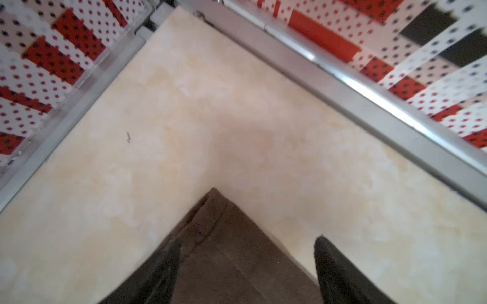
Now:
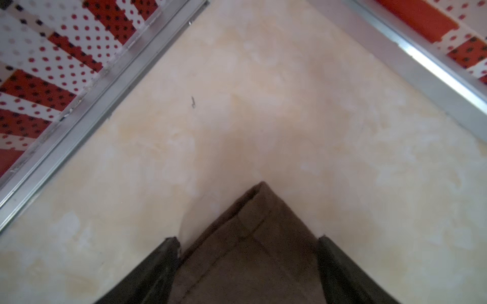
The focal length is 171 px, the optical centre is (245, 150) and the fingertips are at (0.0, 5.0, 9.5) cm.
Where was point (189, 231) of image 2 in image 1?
[129, 262]
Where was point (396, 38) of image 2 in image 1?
[318, 61]
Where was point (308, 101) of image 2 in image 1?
[234, 126]
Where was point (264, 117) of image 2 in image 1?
[195, 144]
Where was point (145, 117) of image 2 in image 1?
[83, 155]
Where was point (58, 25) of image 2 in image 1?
out of view
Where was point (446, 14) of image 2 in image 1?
[349, 40]
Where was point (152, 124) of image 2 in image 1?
[90, 161]
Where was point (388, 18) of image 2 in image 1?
[309, 45]
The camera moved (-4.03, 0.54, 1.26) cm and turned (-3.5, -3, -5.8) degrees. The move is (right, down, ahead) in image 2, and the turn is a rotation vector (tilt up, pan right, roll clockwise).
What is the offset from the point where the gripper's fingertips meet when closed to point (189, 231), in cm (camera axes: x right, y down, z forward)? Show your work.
Same point in image 1: (129, 262)
Lens distortion: small
Corrected for the turn = (129, 262) rotated by (3.5, 3, 5.8) degrees = (136, 233)
Disparity in x = 136 − 189 = -53 px
Pixels from centre = 136 − 245 = -109 px
Depth = (focal length × move right − pixels from centre × move ahead) ÷ disparity = (171 × (-4.03) − (-109) × 1.26) ÷ (-53) = (-689.13 − (-137.34)) ÷ (-53) = -551.79 ÷ (-53) = 10.4 cm
Right of the camera ≈ -3.4 cm
Down from the camera ≈ 4.7 cm
Offset = (right, down, depth) − fingertips = (-3.4, 4.7, 10.4) − (0.0, 5.0, 9.5) = (-3.4, -0.3, 0.9) cm
Between the fingers? maybe
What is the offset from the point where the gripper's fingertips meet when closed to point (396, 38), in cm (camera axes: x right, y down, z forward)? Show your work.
Same point in image 1: (318, 61)
Lens distortion: small
Corrected for the turn = (318, 61) rotated by (3.5, 3, 5.8) degrees = (341, 54)
Disparity in x = 341 − 396 = -55 px
Pixels from centre = 341 − 245 = 96 px
Depth = (focal length × move right − pixels from centre × move ahead) ÷ disparity = (171 × (-4.03) − 96 × 1.26) ÷ (-55) = (-689.13 − 120.96) ÷ (-55) = -810.09 ÷ (-55) = 14.7 cm
Right of the camera ≈ 13.0 cm
Down from the camera ≈ -9.1 cm
Offset = (right, down, depth) − fingertips = (13.0, -9.1, 14.7) − (0.0, 5.0, 9.5) = (13.0, -14.1, 5.2) cm
Between the fingers? no
